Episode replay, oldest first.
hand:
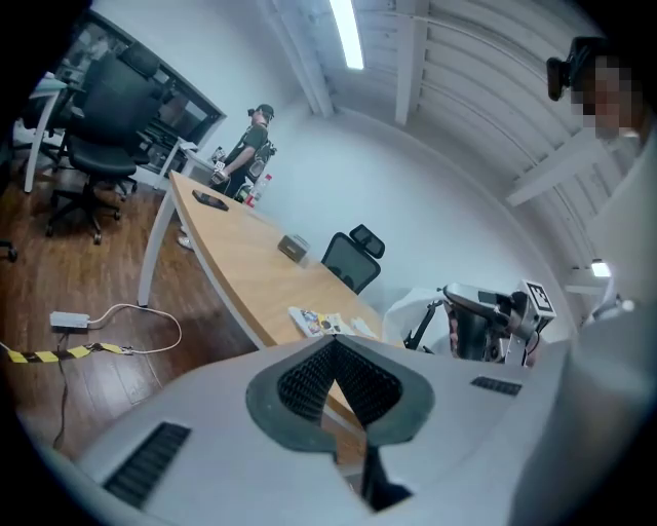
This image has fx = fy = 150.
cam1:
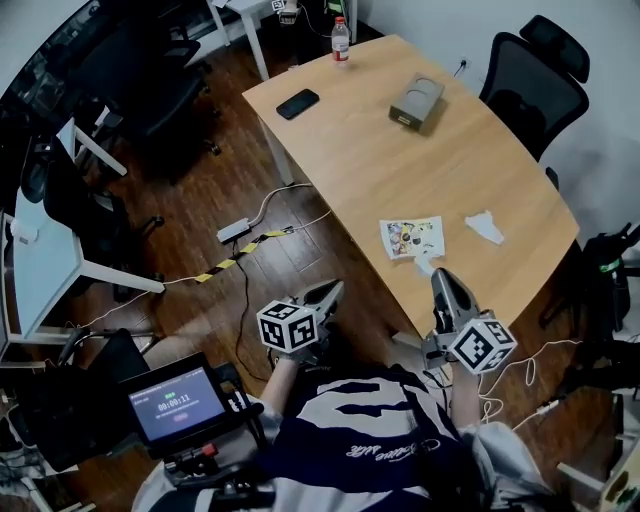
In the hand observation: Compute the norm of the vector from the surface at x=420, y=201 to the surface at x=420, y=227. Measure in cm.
roughly 31cm
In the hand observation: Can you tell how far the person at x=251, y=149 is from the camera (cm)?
roughly 105cm
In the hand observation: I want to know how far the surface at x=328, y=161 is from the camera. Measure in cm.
roughly 190cm
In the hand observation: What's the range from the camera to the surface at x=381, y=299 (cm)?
roughly 166cm
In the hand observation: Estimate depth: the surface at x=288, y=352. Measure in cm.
roughly 8cm
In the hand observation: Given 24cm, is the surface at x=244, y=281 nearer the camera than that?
no
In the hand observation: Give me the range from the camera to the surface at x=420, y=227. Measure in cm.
roughly 160cm
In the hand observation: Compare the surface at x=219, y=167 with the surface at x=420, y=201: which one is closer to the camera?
the surface at x=219, y=167
